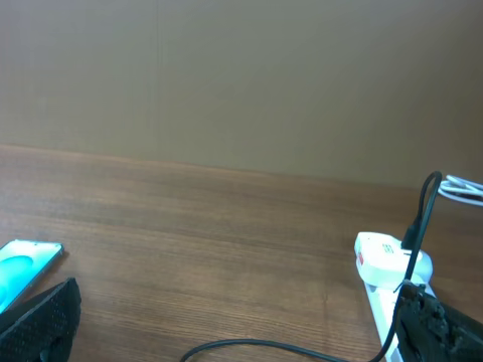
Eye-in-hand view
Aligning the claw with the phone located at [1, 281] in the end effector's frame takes 24.2 centimeters to the left and 15.9 centimeters down.
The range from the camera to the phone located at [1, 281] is 32.9 centimeters.
